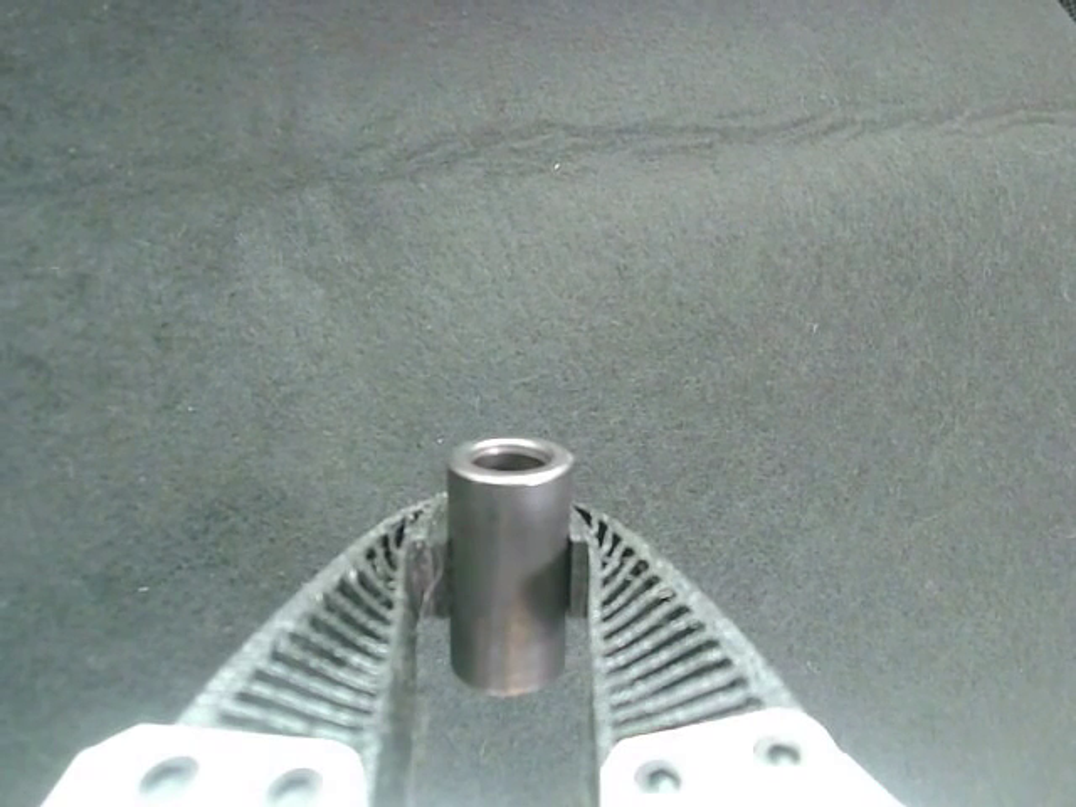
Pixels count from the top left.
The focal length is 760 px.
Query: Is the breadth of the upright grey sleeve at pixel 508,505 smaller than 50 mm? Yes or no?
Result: Yes.
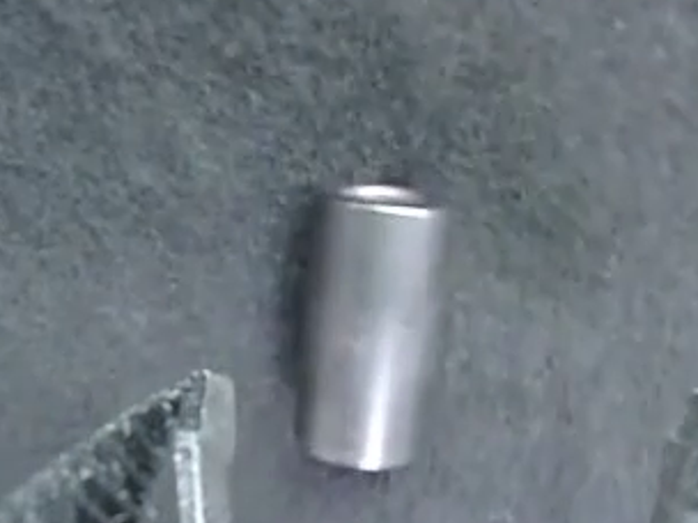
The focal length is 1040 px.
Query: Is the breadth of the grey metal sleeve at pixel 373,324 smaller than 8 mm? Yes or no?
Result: No.
